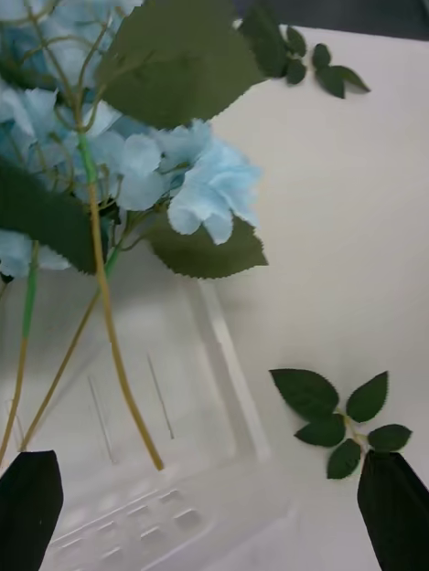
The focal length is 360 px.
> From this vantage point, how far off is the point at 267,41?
about 18.4 in
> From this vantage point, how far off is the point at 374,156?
about 20.2 in
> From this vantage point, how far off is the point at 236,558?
about 12.0 in
